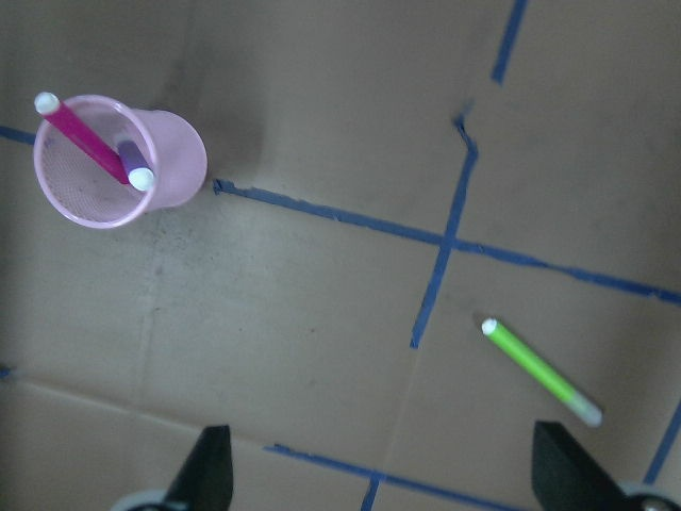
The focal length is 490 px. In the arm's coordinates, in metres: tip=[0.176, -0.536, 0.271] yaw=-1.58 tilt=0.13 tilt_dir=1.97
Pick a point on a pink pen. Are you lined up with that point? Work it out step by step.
Pink pen: pixel (55, 112)
Spot straight below the gripper: (393, 278)
Error right in the picture ~ -0.211 m
Error up in the picture ~ 0.129 m
Picture right, in the arm's axes = (cos(yaw), sin(yaw)) = (cos(-1.58), sin(-1.58)) = (-0.009, -1.000)
Picture up, in the arm's axes = (-sin(yaw), cos(yaw)) = (1.000, -0.009)
Move = error right * picture right + error up * picture up = -0.211 * (-0.009, -1.000) + 0.129 * (1.000, -0.009) = (0.131, 0.210) m
New position = tip + move = (0.176, -0.536) + (0.131, 0.210) = (0.307, -0.326) m
Distance to move = sqrt(0.131**2 + 0.210**2) = 0.248 m
Lined up (within 0.02 m)? 0.248 >= 0.02, so no
